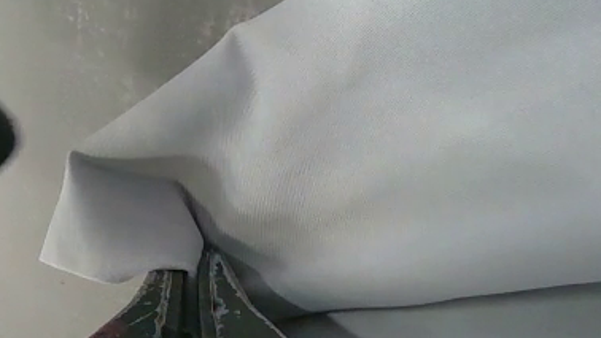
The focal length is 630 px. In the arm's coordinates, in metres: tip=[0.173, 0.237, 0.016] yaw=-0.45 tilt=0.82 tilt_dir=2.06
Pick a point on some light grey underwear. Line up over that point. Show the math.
Light grey underwear: pixel (465, 113)
Going straight down, the gripper lands at: (205, 258)
Error right in the picture ≈ 0.055 m
Error up in the picture ≈ 0.050 m
Picture right, in the arm's axes = (cos(yaw), sin(yaw)) = (cos(-0.45), sin(-0.45)) = (0.900, -0.435)
Picture up, in the arm's axes = (-sin(yaw), cos(yaw)) = (0.435, 0.900)
Move = error right × picture right + error up × picture up = 0.055 × (0.900, -0.435) + 0.050 × (0.435, 0.900) = (0.071, 0.021) m
Goal = tip + move = (0.173, 0.237) + (0.071, 0.021) = (0.244, 0.258) m
Distance to move = √(0.071² + 0.021²) = 0.074 m
Lined up already (within 0.02 m)? 0.074 ≥ 0.02, so no
